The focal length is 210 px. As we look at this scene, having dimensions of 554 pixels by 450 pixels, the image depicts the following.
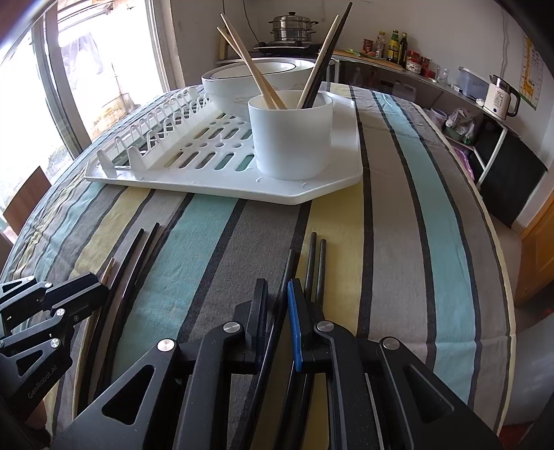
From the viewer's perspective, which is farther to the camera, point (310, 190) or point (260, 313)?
point (310, 190)

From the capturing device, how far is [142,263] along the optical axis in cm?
14.0

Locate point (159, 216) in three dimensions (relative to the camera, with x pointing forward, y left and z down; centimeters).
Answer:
(16.9, 10.3, -1.4)

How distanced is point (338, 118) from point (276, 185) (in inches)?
6.60

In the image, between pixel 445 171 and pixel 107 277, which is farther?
pixel 445 171

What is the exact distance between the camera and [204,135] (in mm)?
245

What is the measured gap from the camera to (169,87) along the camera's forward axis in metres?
0.899

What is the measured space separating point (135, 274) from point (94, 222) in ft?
0.365

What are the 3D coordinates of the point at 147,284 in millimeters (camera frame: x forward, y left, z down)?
(130, 92, 37)

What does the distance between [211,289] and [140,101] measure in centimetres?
336.2

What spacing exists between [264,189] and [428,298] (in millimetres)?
146

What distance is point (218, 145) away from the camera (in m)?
0.227

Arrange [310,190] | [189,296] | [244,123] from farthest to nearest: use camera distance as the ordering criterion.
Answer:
[244,123] > [310,190] > [189,296]

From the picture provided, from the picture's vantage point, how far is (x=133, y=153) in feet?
0.611

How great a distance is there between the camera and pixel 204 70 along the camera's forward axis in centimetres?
95.0

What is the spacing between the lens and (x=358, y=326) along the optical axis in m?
0.110

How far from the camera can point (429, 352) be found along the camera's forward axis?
9.2 cm
